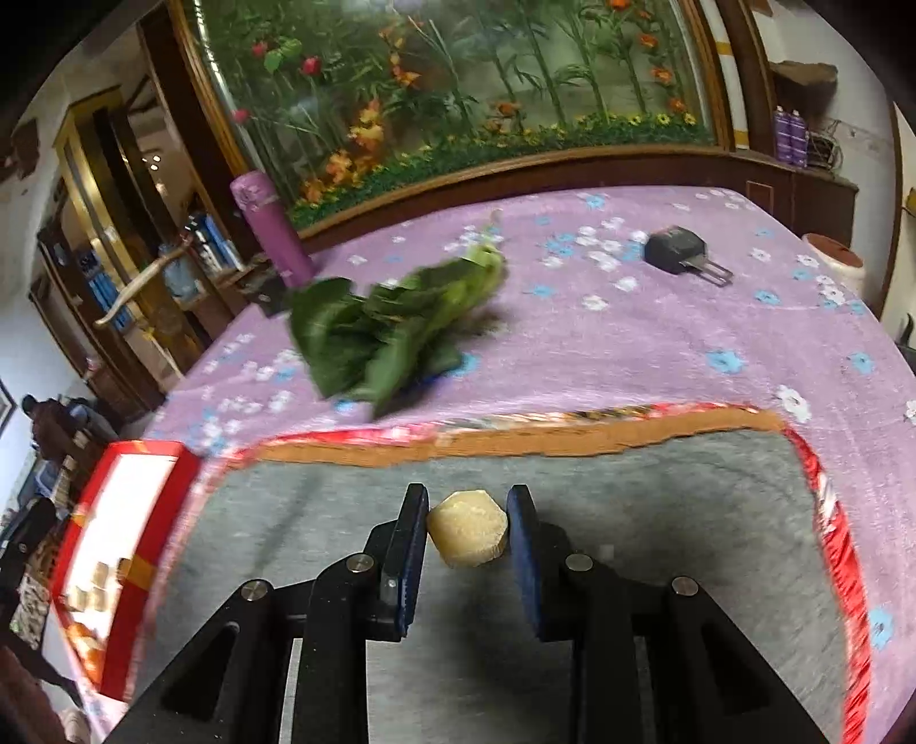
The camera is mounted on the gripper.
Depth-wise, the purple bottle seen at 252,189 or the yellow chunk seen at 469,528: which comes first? the yellow chunk
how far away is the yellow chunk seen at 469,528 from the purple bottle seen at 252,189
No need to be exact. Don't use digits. fifty-eight centimetres
